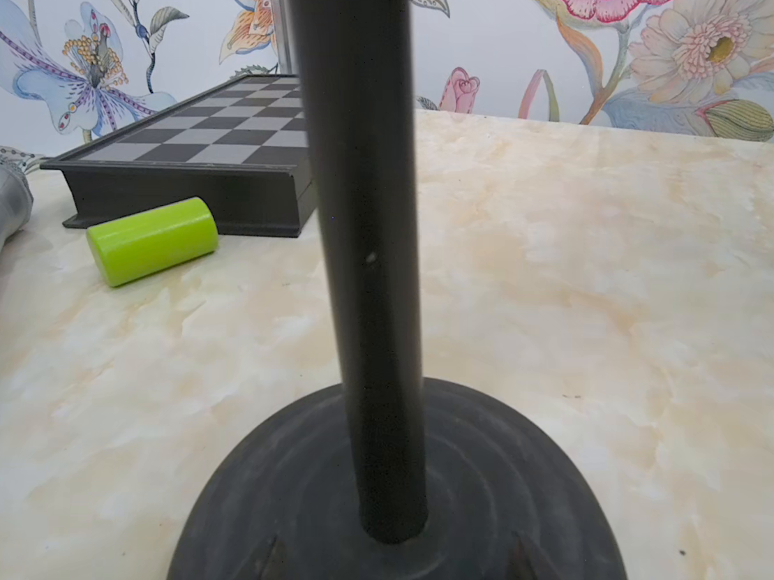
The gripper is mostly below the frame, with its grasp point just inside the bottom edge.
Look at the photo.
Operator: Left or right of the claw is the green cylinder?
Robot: It's left for the green cylinder.
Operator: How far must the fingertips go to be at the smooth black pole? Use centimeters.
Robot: approx 8.4 centimeters
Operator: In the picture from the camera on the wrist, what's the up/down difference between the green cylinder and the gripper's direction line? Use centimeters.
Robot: Just 0.4 centimeters up.
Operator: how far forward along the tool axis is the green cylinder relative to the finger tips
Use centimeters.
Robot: Roughly 15.7 centimeters ahead of the tips.
